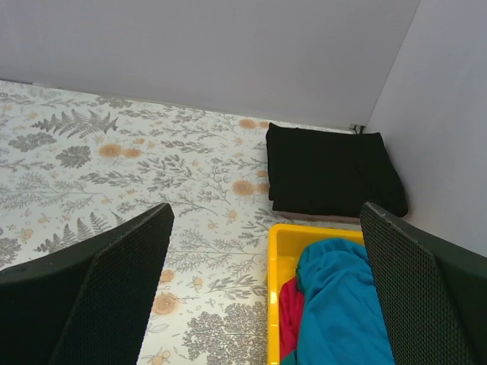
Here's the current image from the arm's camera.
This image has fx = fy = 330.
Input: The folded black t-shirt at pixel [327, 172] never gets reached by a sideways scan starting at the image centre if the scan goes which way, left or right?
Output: left
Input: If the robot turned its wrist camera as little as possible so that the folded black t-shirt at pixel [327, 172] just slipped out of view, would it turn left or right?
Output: left
